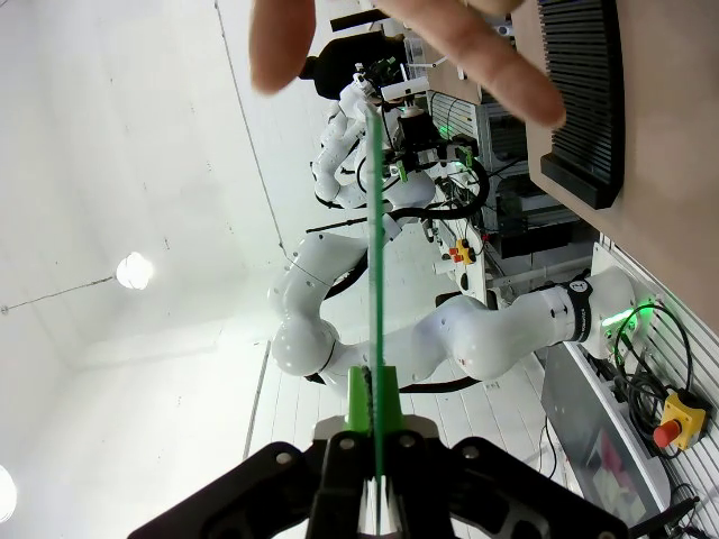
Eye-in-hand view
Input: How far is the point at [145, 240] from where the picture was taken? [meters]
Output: 4.995
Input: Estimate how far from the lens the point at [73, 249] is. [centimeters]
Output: 462.2
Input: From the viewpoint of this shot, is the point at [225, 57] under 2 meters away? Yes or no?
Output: no
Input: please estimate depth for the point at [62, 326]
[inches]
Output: 167.5
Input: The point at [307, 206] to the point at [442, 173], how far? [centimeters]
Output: 357.8
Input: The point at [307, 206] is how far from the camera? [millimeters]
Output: 5151
